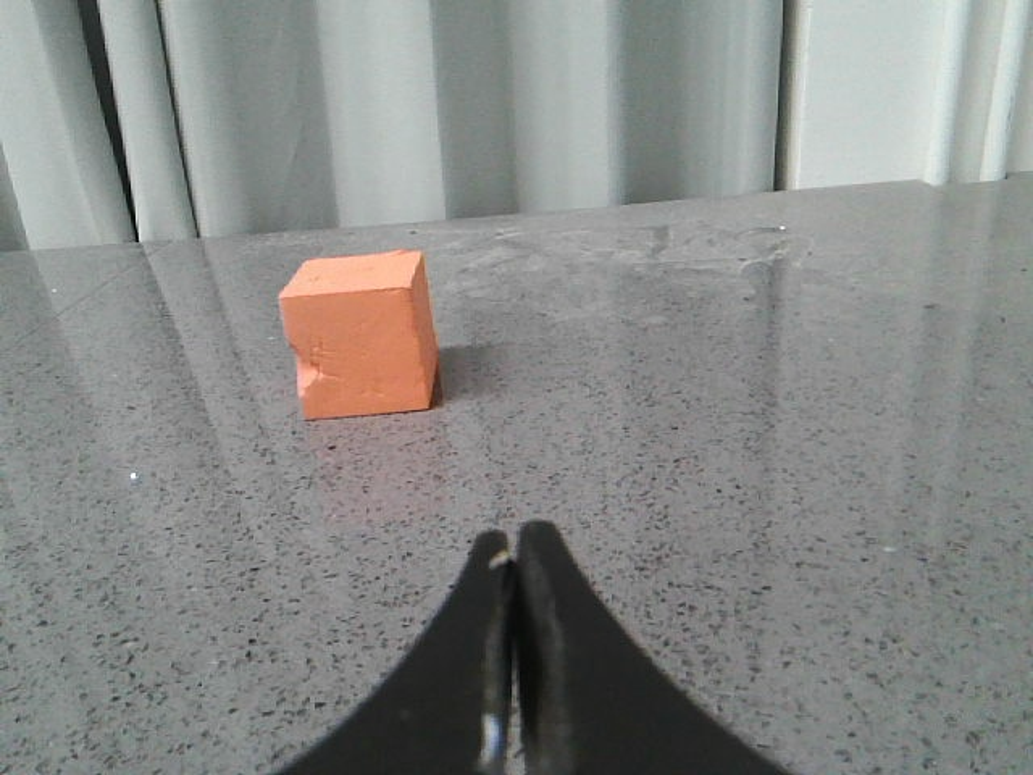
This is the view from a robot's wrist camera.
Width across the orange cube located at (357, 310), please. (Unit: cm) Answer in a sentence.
Measured across, the orange cube located at (357, 310) comes to 6.7 centimeters.

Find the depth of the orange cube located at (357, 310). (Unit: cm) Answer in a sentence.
From the lens, the orange cube located at (357, 310) is about 35.2 centimeters away.

